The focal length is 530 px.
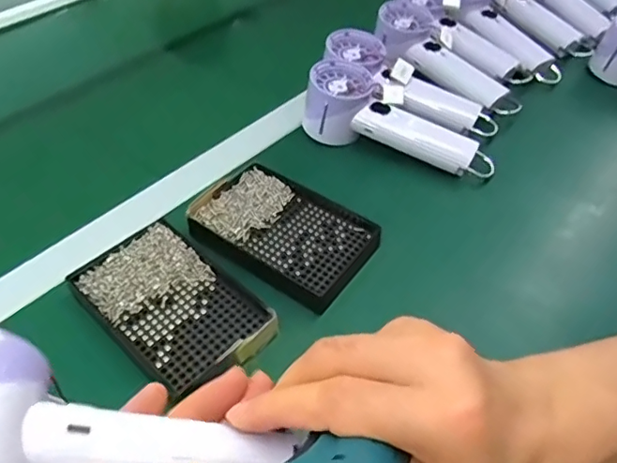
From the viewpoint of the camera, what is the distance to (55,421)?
0.195 m

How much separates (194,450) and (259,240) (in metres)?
0.229

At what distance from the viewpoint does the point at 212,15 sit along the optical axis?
1.510 m

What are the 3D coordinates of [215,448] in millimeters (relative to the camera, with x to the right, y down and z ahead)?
(-39, 91, 221)

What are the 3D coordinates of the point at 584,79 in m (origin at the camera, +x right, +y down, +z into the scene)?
(0.327, -0.181, 0.627)

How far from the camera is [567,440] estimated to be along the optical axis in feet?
0.814

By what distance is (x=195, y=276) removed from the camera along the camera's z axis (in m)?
0.404

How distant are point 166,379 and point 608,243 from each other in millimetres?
392

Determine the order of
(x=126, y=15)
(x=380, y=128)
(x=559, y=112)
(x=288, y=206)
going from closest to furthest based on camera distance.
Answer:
(x=288, y=206), (x=380, y=128), (x=559, y=112), (x=126, y=15)

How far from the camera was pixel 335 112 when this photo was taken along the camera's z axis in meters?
0.510

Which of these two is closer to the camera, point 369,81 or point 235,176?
point 235,176

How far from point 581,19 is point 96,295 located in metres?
0.680

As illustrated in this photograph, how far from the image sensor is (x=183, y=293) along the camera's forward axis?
39.4cm

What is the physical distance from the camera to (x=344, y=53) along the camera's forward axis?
0.563 metres

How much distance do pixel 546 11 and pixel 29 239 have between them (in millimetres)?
1137

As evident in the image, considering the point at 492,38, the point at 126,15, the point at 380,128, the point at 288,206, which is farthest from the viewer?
the point at 126,15

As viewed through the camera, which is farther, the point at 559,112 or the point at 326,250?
the point at 559,112

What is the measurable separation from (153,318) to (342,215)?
17.5cm

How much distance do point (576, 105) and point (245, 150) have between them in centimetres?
36.0

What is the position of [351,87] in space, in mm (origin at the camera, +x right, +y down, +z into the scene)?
(42, -142, 523)

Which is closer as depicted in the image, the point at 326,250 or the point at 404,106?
the point at 326,250

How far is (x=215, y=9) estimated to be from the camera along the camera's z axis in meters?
1.502

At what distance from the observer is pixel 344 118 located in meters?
0.515
